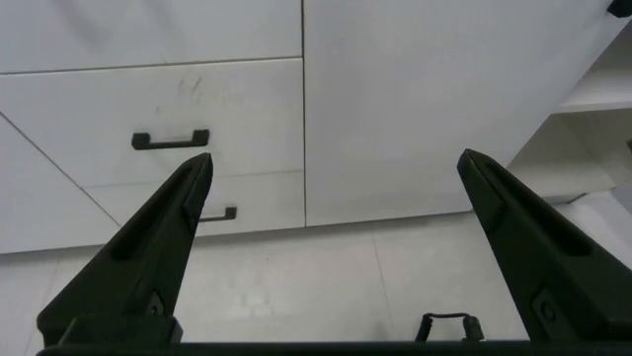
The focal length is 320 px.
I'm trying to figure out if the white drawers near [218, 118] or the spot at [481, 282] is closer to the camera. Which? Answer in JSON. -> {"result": "white drawers near [218, 118]"}
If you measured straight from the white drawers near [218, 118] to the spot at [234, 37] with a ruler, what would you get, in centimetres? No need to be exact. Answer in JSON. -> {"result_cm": 12}
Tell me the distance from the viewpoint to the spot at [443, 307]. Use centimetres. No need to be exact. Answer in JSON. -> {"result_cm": 71}
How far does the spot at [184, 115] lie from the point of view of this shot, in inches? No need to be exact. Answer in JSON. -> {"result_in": 17}
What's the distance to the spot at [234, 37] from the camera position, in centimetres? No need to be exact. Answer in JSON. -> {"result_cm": 34}
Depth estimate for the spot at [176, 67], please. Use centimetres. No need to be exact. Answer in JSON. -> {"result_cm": 36}
